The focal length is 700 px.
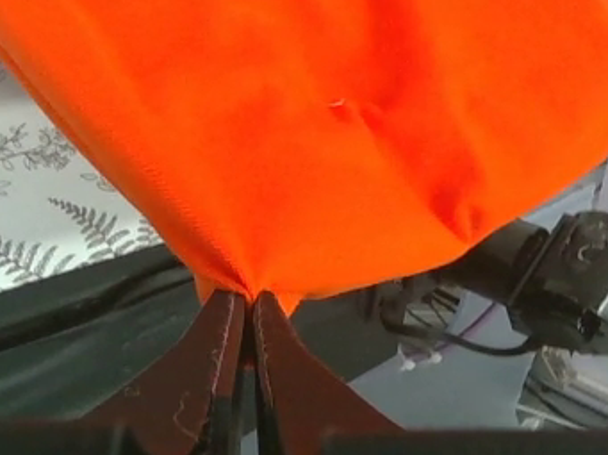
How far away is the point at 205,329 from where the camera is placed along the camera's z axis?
11.4 cm

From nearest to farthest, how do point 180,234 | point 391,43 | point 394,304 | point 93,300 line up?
point 180,234, point 391,43, point 93,300, point 394,304

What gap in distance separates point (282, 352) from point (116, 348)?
0.785 ft

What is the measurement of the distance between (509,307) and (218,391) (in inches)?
16.23

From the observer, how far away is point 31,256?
27.1cm

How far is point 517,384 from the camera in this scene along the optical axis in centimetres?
75.9

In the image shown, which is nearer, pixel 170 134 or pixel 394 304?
pixel 170 134

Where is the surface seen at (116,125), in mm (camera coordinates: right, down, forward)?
(-43, -23, 156)

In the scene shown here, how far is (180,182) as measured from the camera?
0.15 m

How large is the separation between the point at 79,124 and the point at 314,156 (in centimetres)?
6.8

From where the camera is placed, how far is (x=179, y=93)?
187 mm

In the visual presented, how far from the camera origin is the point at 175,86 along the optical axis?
0.19m

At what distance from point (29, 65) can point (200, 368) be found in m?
0.10

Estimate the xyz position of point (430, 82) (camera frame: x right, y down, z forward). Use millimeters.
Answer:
(41, -47, 231)

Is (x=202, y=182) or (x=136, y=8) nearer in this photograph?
(x=202, y=182)

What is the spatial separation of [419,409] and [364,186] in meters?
0.44

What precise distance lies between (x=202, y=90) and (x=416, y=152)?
0.234 feet

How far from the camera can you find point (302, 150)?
197 mm

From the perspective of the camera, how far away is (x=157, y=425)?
7.6 cm

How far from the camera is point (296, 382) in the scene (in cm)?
9.2

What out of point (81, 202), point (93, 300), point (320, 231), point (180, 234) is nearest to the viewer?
point (180, 234)

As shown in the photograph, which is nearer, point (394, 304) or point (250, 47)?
point (250, 47)

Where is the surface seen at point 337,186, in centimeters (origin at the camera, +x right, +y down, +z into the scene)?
(0.9, -1.1, 19.3)
